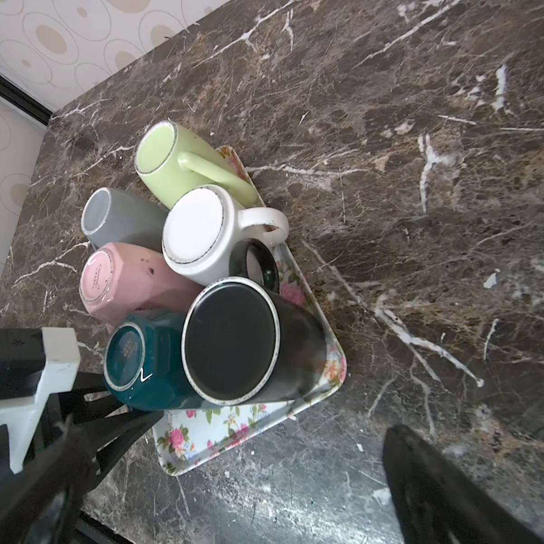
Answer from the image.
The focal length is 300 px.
If this image were rotated 180 degrees, on which side of the pink mug @ [124, 282] would the black mug @ [230, 341] be, left or right? left
Along the image's horizontal, which way should someone push the black mug @ [230, 341] to move it toward the pink mug @ [124, 282], left or right? left
